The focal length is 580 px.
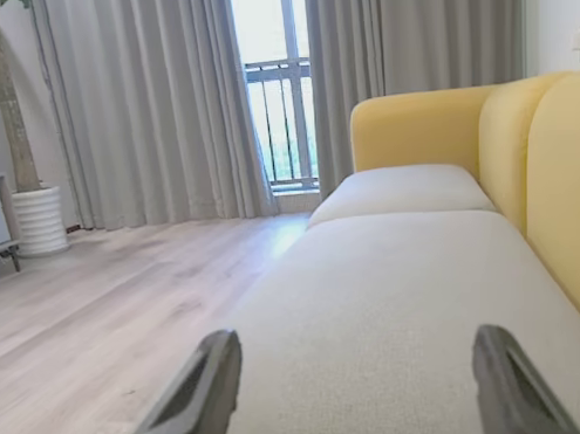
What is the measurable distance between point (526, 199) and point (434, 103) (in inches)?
49.73

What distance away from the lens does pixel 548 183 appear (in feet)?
3.81

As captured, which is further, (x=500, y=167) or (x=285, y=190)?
(x=285, y=190)

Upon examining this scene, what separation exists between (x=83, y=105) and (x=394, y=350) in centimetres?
372.1

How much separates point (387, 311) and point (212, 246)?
2.41 m

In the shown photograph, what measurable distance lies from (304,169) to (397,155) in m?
1.25

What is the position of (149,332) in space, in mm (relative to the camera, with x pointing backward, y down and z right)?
(-1889, 378, -453)

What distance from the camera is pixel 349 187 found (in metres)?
2.11

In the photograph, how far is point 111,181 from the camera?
13.176 ft

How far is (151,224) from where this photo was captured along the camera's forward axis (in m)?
4.00

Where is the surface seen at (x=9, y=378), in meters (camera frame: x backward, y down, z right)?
(-1.660, 0.460, -0.790)

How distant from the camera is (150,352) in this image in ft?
5.63

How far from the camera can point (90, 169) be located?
13.248 feet

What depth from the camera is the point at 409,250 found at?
3.537 feet

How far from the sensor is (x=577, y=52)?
2091 mm

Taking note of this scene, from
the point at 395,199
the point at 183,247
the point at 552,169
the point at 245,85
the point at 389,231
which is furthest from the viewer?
the point at 245,85

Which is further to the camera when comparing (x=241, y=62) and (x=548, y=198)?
(x=241, y=62)

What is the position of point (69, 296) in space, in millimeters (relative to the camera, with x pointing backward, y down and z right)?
(-2452, 334, -903)

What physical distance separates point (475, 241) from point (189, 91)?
2.98 meters

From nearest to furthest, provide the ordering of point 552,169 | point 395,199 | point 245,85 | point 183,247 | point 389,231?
point 552,169
point 389,231
point 395,199
point 183,247
point 245,85

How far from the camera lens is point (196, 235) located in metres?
3.44

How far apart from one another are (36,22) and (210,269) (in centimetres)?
229.8

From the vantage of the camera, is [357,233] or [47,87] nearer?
[357,233]
